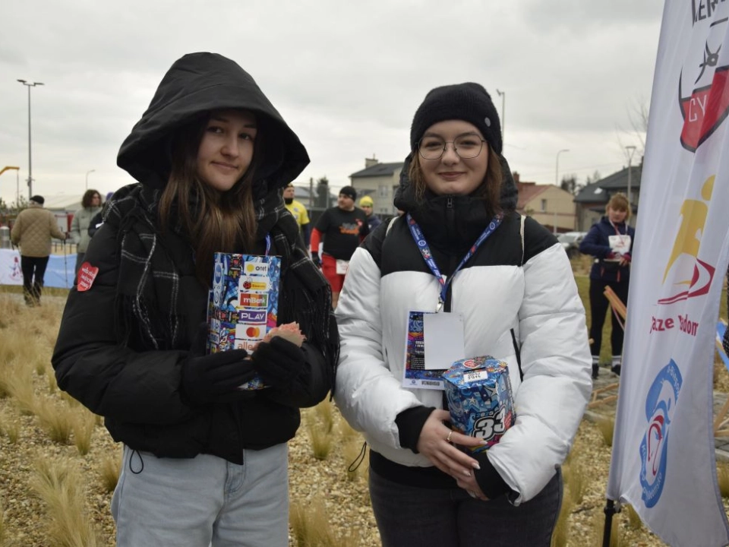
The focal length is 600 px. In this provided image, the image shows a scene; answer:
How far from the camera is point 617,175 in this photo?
5868 centimetres

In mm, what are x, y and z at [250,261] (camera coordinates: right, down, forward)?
(-309, -32, 1622)

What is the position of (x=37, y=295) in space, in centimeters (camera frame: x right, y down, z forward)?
(-556, 37, 1018)

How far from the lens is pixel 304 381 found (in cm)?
179

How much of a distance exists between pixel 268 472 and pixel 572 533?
2.14 m

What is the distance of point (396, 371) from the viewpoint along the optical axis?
197cm

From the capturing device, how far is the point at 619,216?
22.1 ft

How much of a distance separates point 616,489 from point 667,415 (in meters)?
0.57

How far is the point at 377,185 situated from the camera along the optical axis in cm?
6537

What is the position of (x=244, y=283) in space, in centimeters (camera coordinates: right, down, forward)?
(-33, 3, 162)

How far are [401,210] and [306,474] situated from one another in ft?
8.06

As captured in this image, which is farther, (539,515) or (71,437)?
(71,437)

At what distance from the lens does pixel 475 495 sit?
1.69 meters

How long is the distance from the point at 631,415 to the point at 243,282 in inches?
67.5

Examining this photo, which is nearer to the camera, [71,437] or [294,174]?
[294,174]

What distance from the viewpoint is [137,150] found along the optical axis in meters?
1.78

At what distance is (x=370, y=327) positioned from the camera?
205 centimetres

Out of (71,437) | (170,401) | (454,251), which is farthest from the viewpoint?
(71,437)

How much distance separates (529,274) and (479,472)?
2.09 feet

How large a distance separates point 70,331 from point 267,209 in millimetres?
695

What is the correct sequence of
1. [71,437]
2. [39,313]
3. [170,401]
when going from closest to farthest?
[170,401] < [71,437] < [39,313]

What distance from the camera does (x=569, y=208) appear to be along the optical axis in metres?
68.9

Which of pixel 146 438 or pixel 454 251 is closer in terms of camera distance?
pixel 146 438
